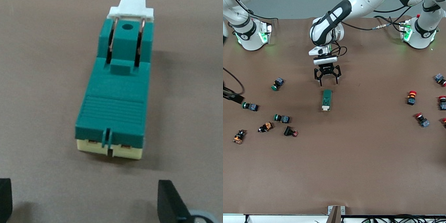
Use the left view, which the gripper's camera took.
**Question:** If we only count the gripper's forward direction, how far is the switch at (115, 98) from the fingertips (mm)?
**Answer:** 12 mm.

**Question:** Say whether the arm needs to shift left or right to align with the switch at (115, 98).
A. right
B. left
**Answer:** A

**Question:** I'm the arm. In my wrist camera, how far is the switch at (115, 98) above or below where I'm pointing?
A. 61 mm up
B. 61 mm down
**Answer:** A

